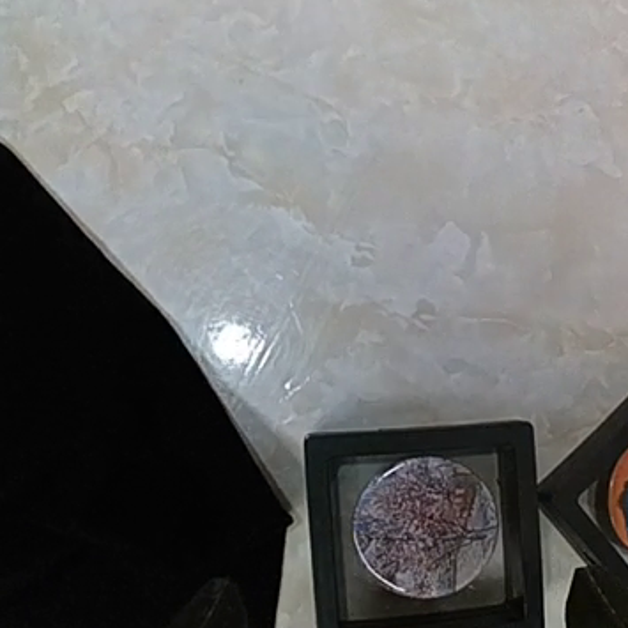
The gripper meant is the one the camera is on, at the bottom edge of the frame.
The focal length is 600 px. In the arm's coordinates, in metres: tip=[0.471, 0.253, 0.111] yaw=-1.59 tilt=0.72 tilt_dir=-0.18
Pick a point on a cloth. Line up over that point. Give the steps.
Cloth: at (41, 476)
Going straight down, the gripper lands at: (361, 543)
Gap right in the picture: about -0.097 m
Gap up in the picture: about 0.015 m
Picture right, in the arm's axes = (cos(yaw), sin(yaw)) = (cos(-1.59), sin(-1.59)) = (-0.019, -1.000)
Picture up, in the arm's axes = (-sin(yaw), cos(yaw)) = (1.000, -0.019)
Move = gap right * picture right + gap up * picture up = -0.097 * (-0.019, -1.000) + 0.015 * (1.000, -0.019) = (0.017, 0.097) m
New position = tip + move = (0.471, 0.253) + (0.017, 0.097) = (0.488, 0.350) m
Distance to move = sqrt(0.017^2 + 0.097^2) = 0.098 m
Already lined up (within 0.02 m)? 0.098 >= 0.02, so no
